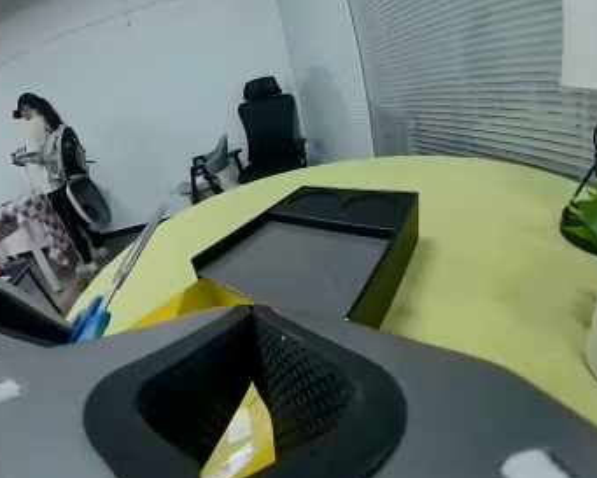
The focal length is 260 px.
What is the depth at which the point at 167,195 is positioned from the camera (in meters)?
2.420

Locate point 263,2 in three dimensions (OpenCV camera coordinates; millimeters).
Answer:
(-248, -2128, 1778)

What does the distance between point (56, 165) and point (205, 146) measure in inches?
52.50

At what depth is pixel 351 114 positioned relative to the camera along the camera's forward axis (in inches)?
53.68

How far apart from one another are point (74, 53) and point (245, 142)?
6.470 ft

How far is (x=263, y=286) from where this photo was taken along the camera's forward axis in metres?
0.291

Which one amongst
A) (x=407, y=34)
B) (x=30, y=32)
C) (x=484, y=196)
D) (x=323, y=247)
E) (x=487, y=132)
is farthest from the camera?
(x=30, y=32)

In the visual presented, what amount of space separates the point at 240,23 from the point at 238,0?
0.754 feet

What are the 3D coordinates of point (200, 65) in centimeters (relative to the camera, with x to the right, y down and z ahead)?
(-86.9, -155.3, 193.6)

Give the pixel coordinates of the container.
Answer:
[193,305]

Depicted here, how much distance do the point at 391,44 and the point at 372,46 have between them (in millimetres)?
140

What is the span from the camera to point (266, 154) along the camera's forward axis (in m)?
2.279

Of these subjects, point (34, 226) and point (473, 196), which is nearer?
point (473, 196)

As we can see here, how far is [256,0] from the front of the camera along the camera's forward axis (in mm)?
1758

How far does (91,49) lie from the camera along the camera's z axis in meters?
1.572

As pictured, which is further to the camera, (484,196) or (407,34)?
(407,34)

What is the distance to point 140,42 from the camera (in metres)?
1.688

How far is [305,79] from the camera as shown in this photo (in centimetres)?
181.3
